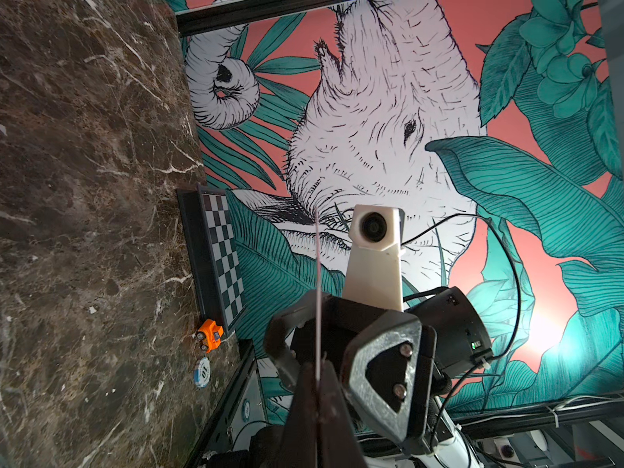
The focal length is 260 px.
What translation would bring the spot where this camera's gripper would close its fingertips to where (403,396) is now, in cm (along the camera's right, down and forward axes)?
(5.3, 4.0, 6.0)

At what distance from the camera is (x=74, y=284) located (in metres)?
0.245

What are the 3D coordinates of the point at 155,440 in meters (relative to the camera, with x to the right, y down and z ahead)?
(-0.181, 0.223, 0.313)

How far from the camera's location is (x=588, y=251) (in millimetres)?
625

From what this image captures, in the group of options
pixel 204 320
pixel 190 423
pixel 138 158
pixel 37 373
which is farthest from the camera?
pixel 204 320

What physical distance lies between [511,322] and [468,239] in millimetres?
224

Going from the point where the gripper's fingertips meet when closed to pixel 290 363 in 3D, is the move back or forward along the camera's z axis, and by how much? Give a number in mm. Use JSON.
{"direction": "forward", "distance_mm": 53}

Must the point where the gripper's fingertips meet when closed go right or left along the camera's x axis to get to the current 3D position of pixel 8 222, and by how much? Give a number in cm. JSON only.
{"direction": "left", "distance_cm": 23.0}

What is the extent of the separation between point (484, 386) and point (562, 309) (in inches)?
10.24

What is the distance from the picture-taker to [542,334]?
65.1 cm

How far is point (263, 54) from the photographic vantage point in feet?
2.022

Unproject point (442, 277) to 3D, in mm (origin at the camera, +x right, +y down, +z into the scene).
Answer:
(319, 98, 644)

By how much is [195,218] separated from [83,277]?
200mm

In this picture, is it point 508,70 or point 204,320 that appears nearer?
point 204,320

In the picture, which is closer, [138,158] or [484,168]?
[138,158]

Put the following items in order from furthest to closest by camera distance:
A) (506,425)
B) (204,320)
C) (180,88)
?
(506,425) → (180,88) → (204,320)

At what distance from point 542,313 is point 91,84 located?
952mm

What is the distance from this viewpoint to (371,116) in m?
0.618

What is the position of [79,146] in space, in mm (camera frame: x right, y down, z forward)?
(-239, -85, 271)

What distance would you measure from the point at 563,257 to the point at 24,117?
955mm

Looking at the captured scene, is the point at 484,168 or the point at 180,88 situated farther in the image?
the point at 484,168

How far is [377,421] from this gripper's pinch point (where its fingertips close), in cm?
6.6

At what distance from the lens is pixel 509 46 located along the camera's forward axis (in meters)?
0.592

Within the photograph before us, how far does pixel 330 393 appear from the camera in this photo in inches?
3.05

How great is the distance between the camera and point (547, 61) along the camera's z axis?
59.1cm

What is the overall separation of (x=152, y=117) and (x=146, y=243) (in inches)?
7.43

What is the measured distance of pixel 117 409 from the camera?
0.890 feet
